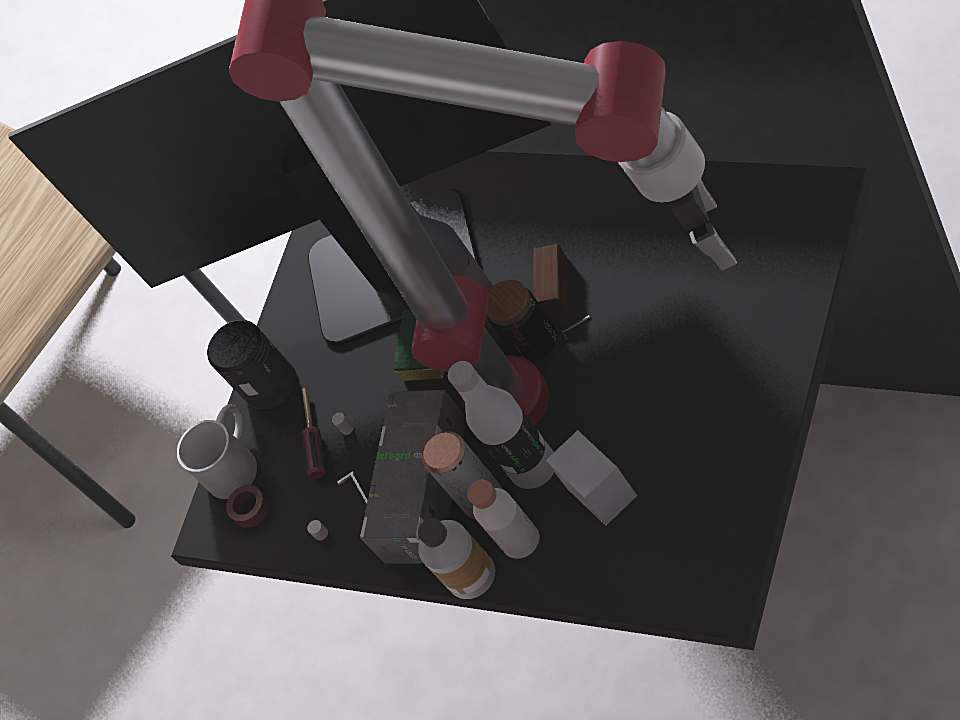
0.03 m of clearance, enough for the roll of tape?

Nope.

Depth estimate for the screwdriver, please.

Approximately 2.69 m.

If you stretched a string from the block at (551, 279) straight to the screwdriver at (312, 444), how long would it be?

Approximately 0.36 m.

Tell me how far it is between the can at (455, 467) and the roll of tape at (254, 513).

Approximately 0.33 m.

What is the distance between the camera and the block at (551, 279)?

Approximately 2.67 m.

